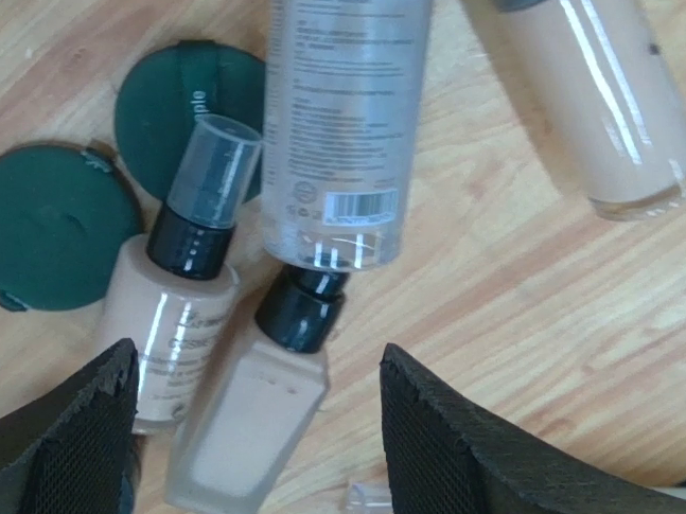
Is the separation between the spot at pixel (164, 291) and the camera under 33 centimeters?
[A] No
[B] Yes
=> [B] Yes
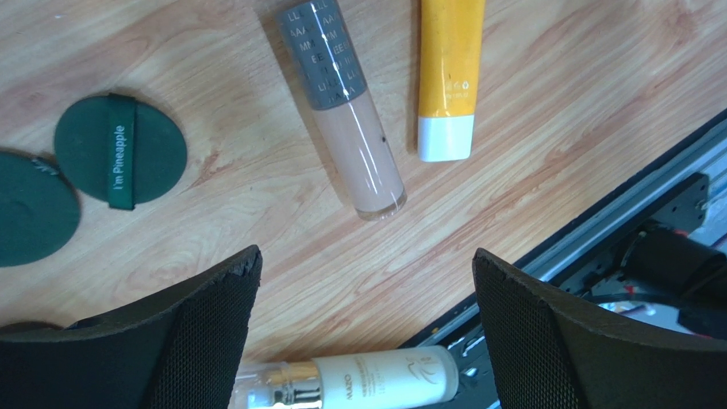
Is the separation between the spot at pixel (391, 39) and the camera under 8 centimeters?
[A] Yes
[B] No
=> [B] No
